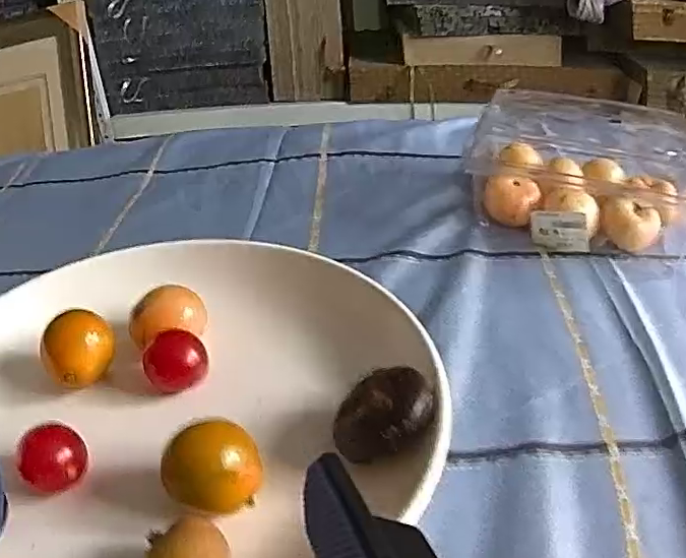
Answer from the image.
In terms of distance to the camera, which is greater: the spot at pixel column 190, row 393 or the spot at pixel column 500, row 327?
spot at pixel column 500, row 327
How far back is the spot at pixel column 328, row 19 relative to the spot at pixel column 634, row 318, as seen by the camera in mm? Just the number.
916
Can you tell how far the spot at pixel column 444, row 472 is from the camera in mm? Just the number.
255
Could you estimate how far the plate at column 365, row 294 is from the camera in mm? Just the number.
313
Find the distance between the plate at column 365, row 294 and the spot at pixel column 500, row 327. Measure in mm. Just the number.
82
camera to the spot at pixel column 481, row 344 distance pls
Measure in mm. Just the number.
325
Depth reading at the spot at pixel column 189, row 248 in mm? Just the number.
353
